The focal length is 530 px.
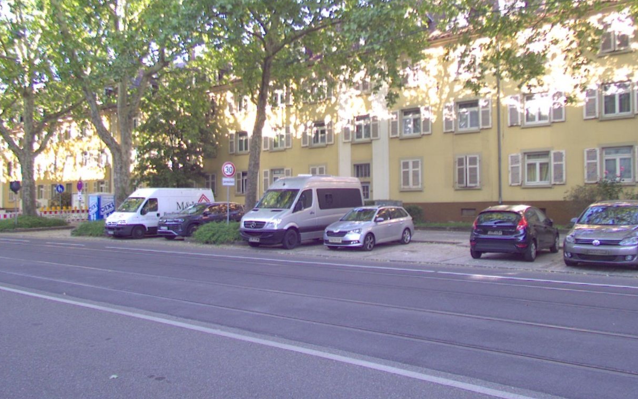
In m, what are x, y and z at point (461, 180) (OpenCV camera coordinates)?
(7.59, -0.98, 28.44)

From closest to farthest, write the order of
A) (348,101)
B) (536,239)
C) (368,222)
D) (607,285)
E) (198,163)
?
(607,285)
(536,239)
(368,222)
(348,101)
(198,163)

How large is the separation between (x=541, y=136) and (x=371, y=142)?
380 inches

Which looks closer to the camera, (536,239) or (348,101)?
(536,239)

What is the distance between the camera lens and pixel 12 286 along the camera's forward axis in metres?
9.66

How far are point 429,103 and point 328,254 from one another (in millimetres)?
15558

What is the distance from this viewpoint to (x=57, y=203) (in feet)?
161

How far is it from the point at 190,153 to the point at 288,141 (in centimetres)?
754

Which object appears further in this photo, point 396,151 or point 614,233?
point 396,151

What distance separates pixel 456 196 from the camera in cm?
2869

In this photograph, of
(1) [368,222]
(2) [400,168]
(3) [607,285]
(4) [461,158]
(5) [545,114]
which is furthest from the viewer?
(2) [400,168]

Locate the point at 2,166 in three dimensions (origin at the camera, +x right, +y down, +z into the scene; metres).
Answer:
(-37.95, -3.88, 62.18)

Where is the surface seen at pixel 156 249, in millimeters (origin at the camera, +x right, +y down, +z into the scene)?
(-5901, 1762, 18997)

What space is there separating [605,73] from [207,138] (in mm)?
24531

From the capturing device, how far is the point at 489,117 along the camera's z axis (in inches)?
1087

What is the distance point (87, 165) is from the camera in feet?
166

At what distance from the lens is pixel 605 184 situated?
23837mm

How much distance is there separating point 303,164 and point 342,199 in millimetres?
14413

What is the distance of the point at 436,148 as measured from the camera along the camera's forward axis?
2946cm

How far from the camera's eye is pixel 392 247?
62.1 feet

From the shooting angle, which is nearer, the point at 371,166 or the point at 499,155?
the point at 499,155

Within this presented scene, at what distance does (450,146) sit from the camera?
95.0ft

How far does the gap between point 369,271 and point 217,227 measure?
36.9ft
